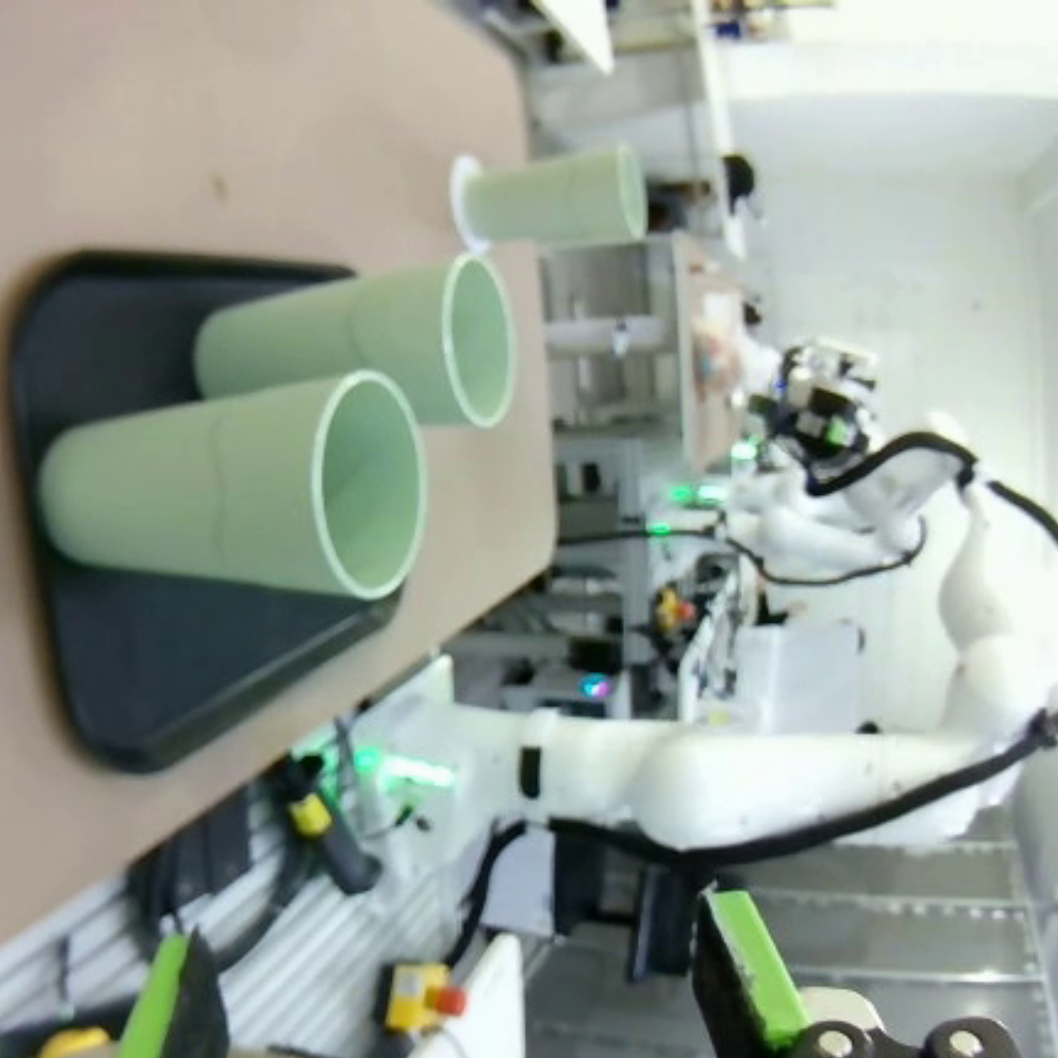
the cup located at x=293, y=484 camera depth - 305 millimetres
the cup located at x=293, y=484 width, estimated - 73 millimetres
